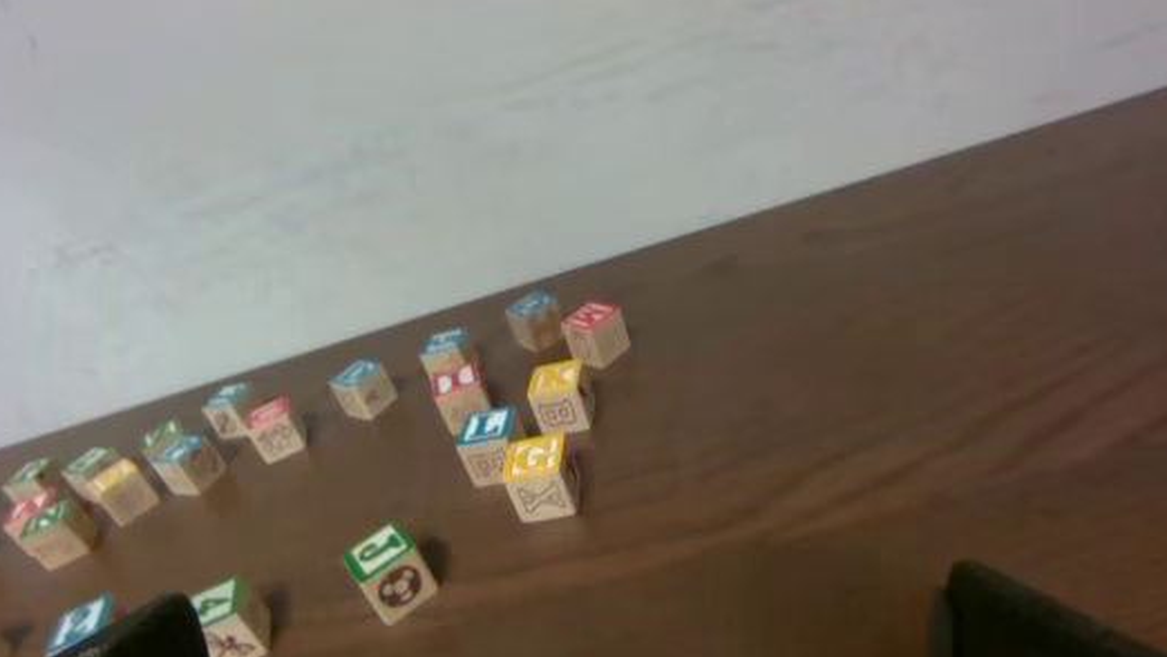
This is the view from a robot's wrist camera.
Edge to edge, the block at pixel (387, 566) spans 2.8 centimetres.
The block at pixel (387, 566) lies at roughly 32.8 centimetres from the camera.
